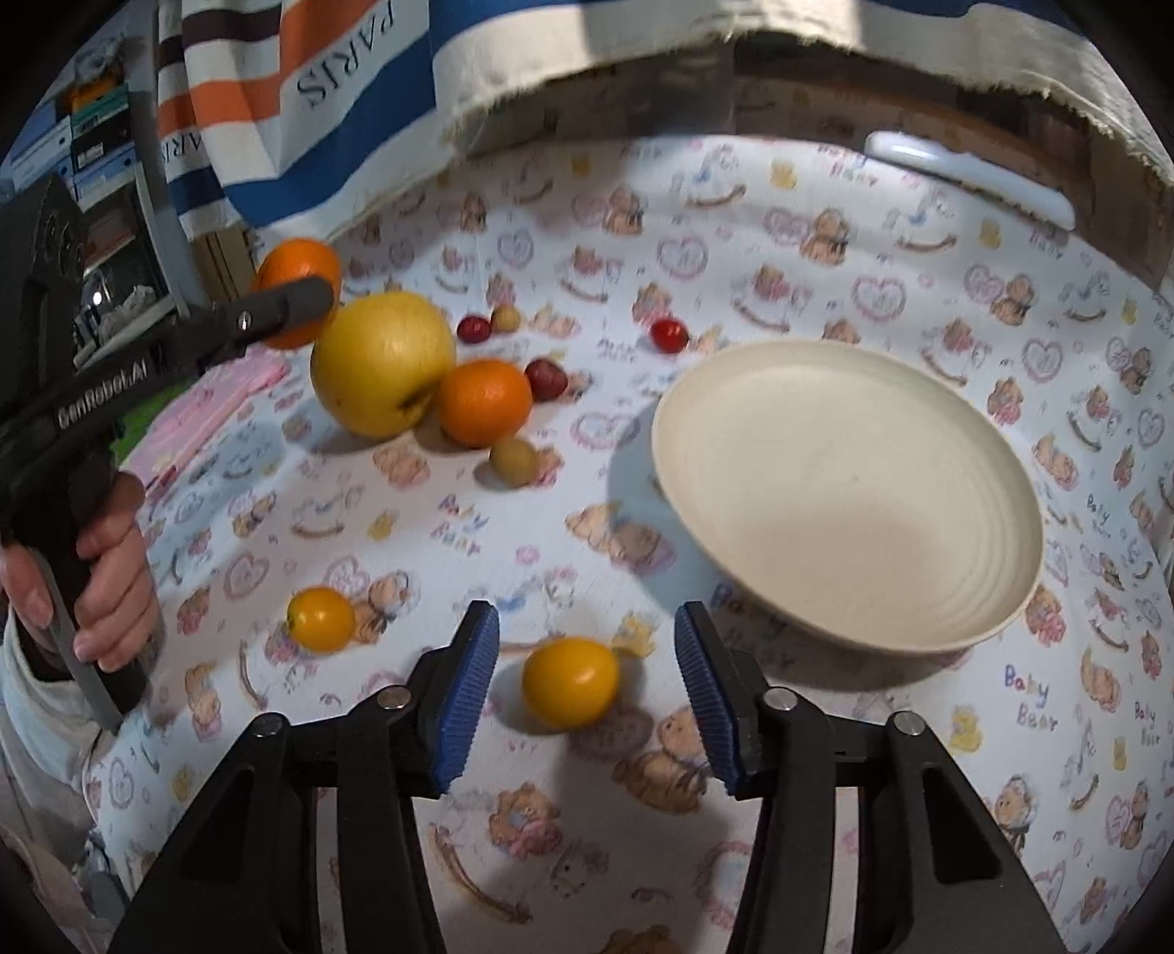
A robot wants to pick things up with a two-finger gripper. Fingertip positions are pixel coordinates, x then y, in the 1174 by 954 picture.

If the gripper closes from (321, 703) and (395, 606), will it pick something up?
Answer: No

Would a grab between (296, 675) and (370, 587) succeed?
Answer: Yes

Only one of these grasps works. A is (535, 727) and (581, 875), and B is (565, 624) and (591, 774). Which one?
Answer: B

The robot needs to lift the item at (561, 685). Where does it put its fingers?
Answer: [[501, 724], [650, 663]]

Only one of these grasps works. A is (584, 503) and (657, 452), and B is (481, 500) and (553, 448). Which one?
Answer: B

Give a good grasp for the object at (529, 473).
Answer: [[456, 487], [583, 456]]

